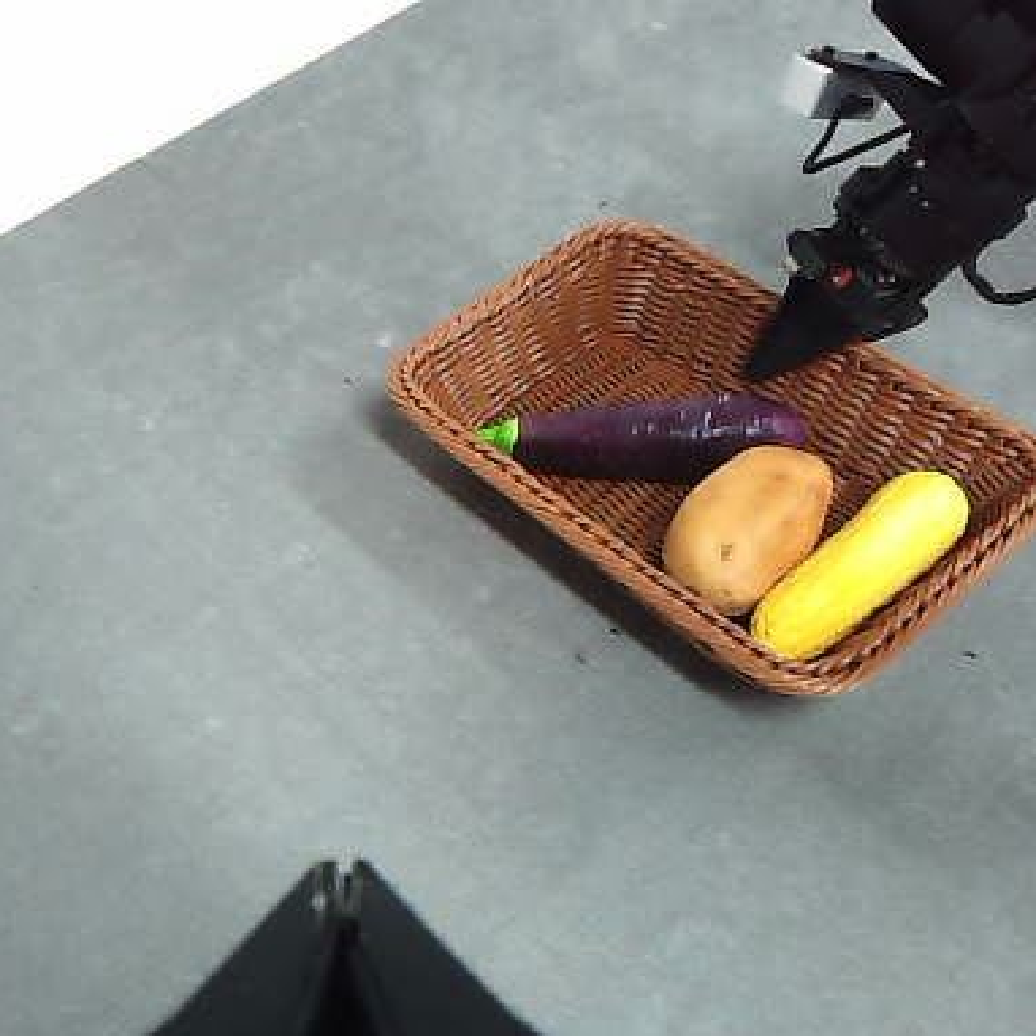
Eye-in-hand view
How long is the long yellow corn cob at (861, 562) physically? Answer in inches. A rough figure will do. Around 5 in, longest side.
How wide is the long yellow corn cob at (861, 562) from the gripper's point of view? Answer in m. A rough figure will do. Around 0.04 m across.
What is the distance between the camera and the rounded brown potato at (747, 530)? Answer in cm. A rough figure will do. About 57 cm.
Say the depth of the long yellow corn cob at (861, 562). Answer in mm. The depth is 550 mm.
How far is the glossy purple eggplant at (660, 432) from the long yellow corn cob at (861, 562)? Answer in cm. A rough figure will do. My estimate is 13 cm.
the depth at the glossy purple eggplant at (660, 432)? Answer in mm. About 628 mm.
